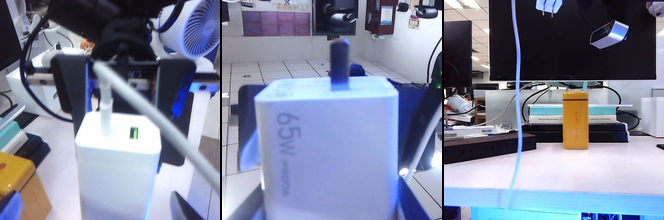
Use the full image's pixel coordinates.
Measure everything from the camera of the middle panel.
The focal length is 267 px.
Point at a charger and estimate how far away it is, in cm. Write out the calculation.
Position in the image: (326, 143)
Edges: (258, 130), (398, 130)
Span in pixels = 398 - 258 = 140 px
Physical span ≈ 4.1 cm
Depth = focal length * physical span / span in pixels = 267 * 4.1 / 140 = 7.8 cm
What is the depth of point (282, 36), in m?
5.854
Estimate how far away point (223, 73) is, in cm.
513.3
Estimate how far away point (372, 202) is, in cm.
8.3
